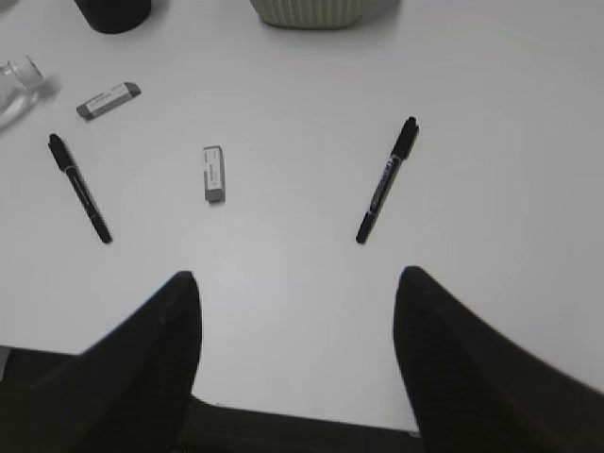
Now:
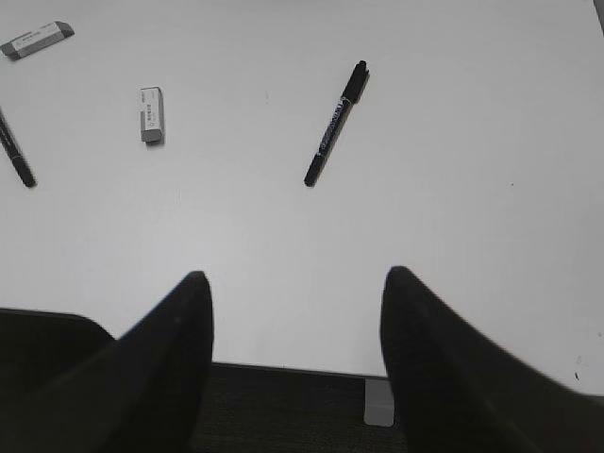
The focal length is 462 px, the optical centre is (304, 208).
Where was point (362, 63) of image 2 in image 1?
[412, 120]
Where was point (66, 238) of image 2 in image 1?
[140, 293]
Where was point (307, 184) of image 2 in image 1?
[358, 242]
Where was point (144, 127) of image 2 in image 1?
[207, 187]
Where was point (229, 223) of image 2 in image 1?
[286, 281]
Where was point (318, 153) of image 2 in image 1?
[369, 211]
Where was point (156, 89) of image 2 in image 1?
[217, 148]
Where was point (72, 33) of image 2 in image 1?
[138, 92]
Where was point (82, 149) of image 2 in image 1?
[151, 207]
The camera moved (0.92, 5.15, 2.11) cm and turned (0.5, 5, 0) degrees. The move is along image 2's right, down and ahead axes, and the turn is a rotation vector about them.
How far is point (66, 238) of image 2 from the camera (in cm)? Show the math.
In image 1: (140, 293)
Lens distortion: small
With the camera's turn undone = (140, 293) rotated by (-0.5, -5, 0) degrees = (93, 300)
Parallax in y = 300 - 238 = 62 px
Pixels from centre = 300 - 208 = 92 px
Depth = (focal length * move down - pixels from centre * move ahead) / parallax = (462 * 5.15 - 92 * 2.11) / 62 = (2379.3 - 194.12) / 62 = 2185.18 / 62 = 35.2 cm
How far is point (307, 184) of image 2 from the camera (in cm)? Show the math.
In image 1: (358, 242)
Lens distortion: small
With the camera's turn undone = (358, 242) rotated by (-0.5, -5, 0) degrees = (317, 246)
Parallax in y = 246 - 184 = 62 px
Pixels from centre = 246 - 208 = 38 px
Depth = (focal length * move down - pixels from centre * move ahead) / parallax = (462 * 5.15 - 38 * 2.11) / 62 = (2379.3 - 80.18) / 62 = 2299.12 / 62 = 37.1 cm
